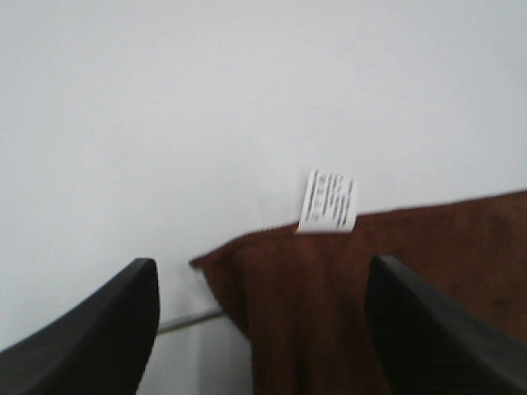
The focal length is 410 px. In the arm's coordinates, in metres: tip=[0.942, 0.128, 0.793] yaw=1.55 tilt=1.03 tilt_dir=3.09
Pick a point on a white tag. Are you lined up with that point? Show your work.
White tag: pixel (330, 201)
Spot straight below the gripper: (251, 348)
Offset right in the image ≈ 0.039 m
Offset up in the image ≈ 0.066 m
Image right, in the arm's axes = (cos(yaw), sin(yaw)) = (cos(1.55), sin(1.55)) = (0.021, 1.000)
Image up, in the arm's axes = (-sin(yaw), cos(yaw)) = (-1.000, 0.021)
Move = offset right × image right + offset up × image up = 0.039 × (0.021, 1.000) + 0.066 × (-1.000, 0.021) = (-0.065, 0.040) m
Goal = tip + move = (0.942, 0.128) + (-0.065, 0.040) = (0.877, 0.168) m
Length of the move = √((-0.065)² + 0.040²) = 0.076 m
Lined up (within 0.02 m)? 0.076 ≥ 0.02, so no
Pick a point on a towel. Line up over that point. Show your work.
Towel: pixel (290, 288)
Spot straight below the gripper: (251, 348)
Offset right in the image ≈ 0.017 m
Offset up in the image ≈ 0.026 m
Image right, in the arm's axes = (cos(yaw), sin(yaw)) = (cos(1.55), sin(1.55)) = (0.021, 1.000)
Image up, in the arm's axes = (-sin(yaw), cos(yaw)) = (-1.000, 0.021)
Move = offset right × image right + offset up × image up = 0.017 × (0.021, 1.000) + 0.026 × (-1.000, 0.021) = (-0.026, 0.018) m
Goal = tip + move = (0.942, 0.128) + (-0.026, 0.018) = (0.916, 0.146) m
Length of the move = √((-0.026)² + 0.018²) = 0.032 m
Lined up before the move (within 0.02 m)? 0.032 ≥ 0.02, so no
